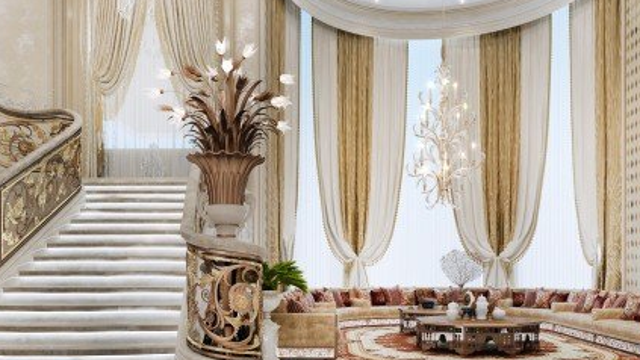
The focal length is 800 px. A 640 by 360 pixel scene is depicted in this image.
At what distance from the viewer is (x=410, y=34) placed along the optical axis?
48.4 feet

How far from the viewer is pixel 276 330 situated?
27.6 ft

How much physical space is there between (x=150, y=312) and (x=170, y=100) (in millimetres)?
4988

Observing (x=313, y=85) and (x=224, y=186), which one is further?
(x=313, y=85)

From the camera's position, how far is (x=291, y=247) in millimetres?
13326

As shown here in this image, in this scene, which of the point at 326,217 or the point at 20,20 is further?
the point at 326,217

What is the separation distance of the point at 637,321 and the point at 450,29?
6719 millimetres

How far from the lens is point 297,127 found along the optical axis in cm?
1389

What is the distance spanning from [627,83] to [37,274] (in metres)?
8.88

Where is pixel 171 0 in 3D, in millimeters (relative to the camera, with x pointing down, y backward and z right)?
(-2413, -10712, -1995)

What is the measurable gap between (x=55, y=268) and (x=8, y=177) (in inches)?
34.3

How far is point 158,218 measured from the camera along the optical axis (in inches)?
321

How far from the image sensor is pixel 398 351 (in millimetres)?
9355

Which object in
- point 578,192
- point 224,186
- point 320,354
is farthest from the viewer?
point 578,192

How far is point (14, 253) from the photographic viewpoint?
6.92 m

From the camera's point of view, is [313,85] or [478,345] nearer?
[478,345]

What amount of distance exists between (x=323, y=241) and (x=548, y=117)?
4481 millimetres

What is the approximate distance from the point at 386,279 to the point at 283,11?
5052 mm

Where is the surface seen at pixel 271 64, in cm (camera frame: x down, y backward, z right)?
(-175, -1202, -73)

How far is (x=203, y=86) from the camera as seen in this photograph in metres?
10.2

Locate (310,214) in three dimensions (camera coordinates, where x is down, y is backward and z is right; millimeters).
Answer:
(604, -14208, -161)

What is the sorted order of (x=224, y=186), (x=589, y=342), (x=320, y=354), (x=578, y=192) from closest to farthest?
(x=224, y=186) < (x=320, y=354) < (x=589, y=342) < (x=578, y=192)

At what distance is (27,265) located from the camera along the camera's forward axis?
22.7 feet
